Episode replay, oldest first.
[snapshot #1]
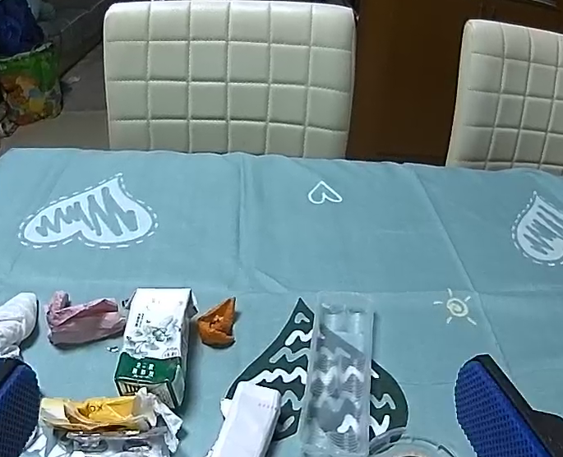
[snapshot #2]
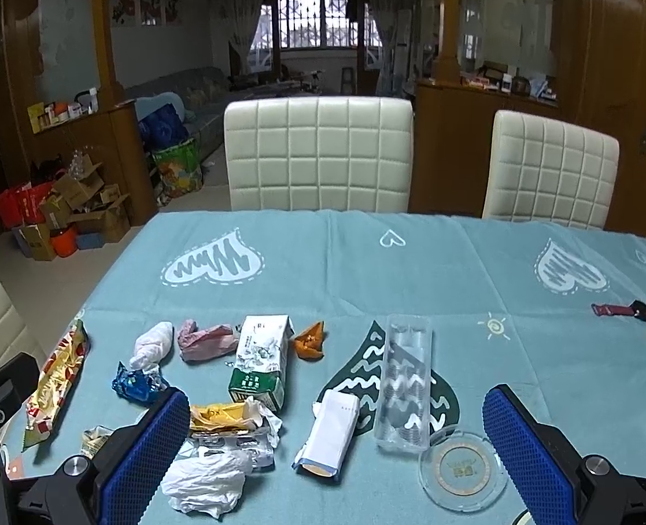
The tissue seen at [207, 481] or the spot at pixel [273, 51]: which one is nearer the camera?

Depth-wise, of the tissue seen at [207, 481] and the spot at pixel [273, 51], the nearer is the tissue seen at [207, 481].

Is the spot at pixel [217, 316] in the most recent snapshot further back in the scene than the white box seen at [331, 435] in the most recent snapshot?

Yep.

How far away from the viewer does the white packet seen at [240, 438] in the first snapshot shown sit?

Relative to the camera, the white packet seen at [240, 438] in the first snapshot shown sits at a depth of 33.3 cm.

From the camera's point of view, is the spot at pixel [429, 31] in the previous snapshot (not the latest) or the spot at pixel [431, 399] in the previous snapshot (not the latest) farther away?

Comparing the spot at pixel [429, 31] in the previous snapshot (not the latest) and the spot at pixel [431, 399] in the previous snapshot (not the latest), the more distant object is the spot at pixel [429, 31] in the previous snapshot (not the latest).

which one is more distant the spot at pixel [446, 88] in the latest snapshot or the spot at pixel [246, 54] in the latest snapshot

Given the spot at pixel [446, 88] in the latest snapshot and the spot at pixel [246, 54] in the latest snapshot, the farther one from the lens is the spot at pixel [246, 54] in the latest snapshot.

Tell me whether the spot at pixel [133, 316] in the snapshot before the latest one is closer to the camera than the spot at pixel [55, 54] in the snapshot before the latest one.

Yep.

